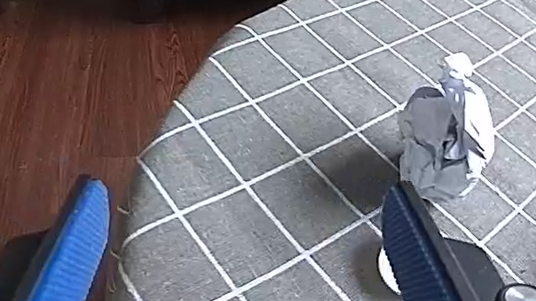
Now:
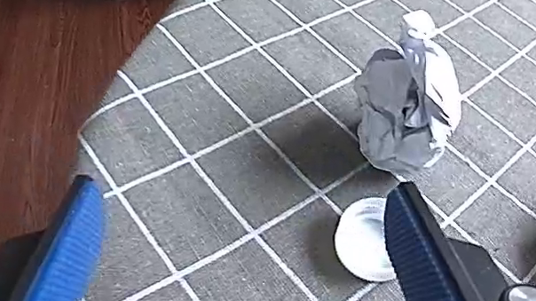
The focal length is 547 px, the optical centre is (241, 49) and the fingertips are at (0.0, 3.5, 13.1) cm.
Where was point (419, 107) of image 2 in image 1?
[458, 141]
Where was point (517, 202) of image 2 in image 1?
out of view
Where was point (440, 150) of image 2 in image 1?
[474, 180]
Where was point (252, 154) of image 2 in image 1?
[302, 181]
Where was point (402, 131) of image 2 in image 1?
[441, 163]
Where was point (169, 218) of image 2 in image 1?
[228, 240]
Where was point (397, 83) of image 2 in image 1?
[438, 119]
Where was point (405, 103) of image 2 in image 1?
[446, 137]
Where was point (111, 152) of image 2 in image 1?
[172, 177]
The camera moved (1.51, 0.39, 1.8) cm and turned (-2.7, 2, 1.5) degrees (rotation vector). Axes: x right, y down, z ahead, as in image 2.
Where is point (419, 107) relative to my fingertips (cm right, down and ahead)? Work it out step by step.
Match in image 1: (458, 141)
Lens distortion: too large to triangulate
Depth by eye: about 18.6 cm
Right of the camera: about 6.3 cm
Down from the camera: about 2.1 cm
Offset = (right, down, depth) - fingertips = (6.3, 2.1, 18.6) - (0.0, 3.5, 13.1) = (6.3, -1.4, 5.5) cm
Between the fingers? no
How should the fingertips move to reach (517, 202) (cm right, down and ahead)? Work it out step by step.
Match in image 1: out of view, so can't triangulate
Depth by eye: about 20.4 cm
Right of the camera: about 11.7 cm
Down from the camera: about 6.5 cm
Offset = (right, down, depth) - fingertips = (11.7, 6.5, 20.4) - (0.0, 3.5, 13.1) = (11.7, 3.0, 7.3) cm
Between the fingers? no
